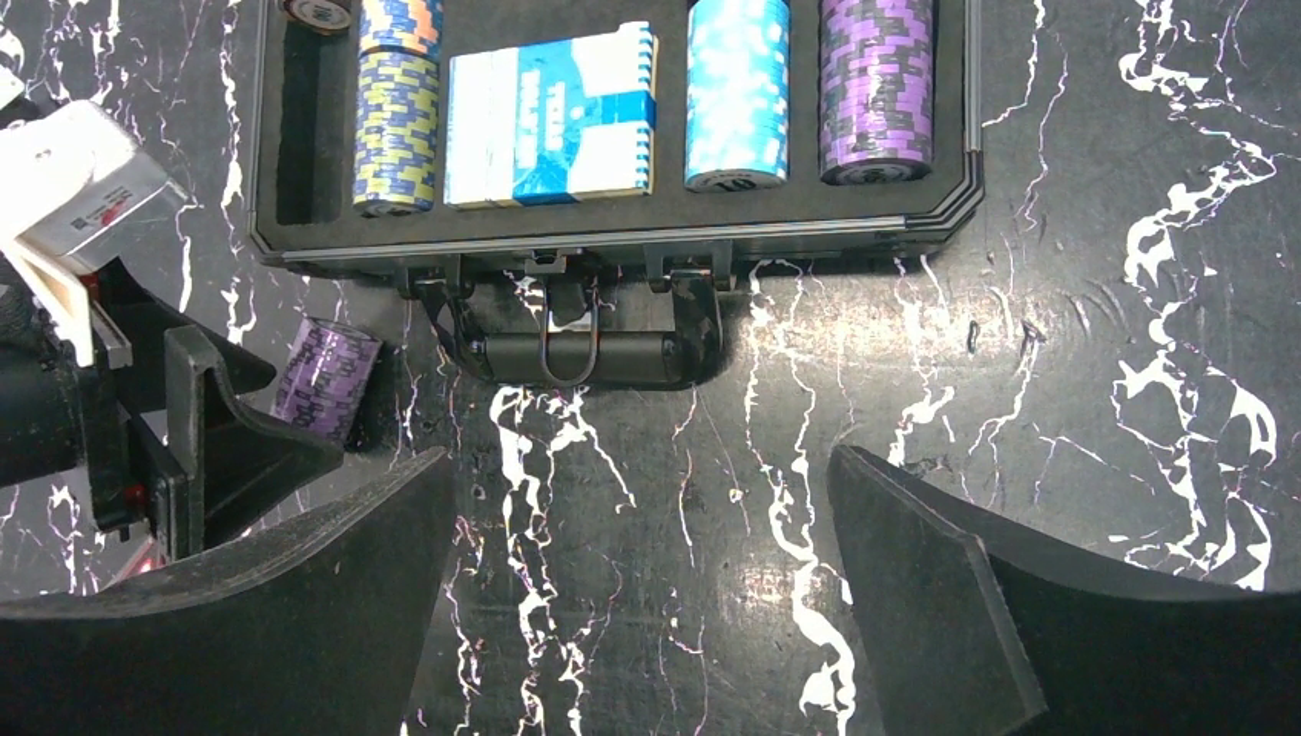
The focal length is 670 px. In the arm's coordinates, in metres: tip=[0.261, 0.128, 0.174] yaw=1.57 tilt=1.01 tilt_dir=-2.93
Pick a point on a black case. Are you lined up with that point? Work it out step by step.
Black case: at (680, 233)
Going straight down, the gripper lands at: (755, 449)
Gap right in the image ≈ -0.019 m
Gap up in the image ≈ 0.084 m
Image right, in the arm's axes = (cos(yaw), sin(yaw)) = (cos(1.57), sin(1.57)) = (0.001, 1.000)
Image up, in the arm's axes = (-sin(yaw), cos(yaw)) = (-1.000, 0.001)
Move = gap right · image right + gap up · image up = -0.019 · (0.001, 1.000) + 0.084 · (-1.000, 0.001) = (-0.084, -0.019) m
New position = tip + move = (0.261, 0.128) + (-0.084, -0.019) = (0.177, 0.109) m
Distance to move = √((-0.084)² + (-0.019)²) = 0.086 m
Lined up (within 0.02 m)? 0.086 ≥ 0.02, so no
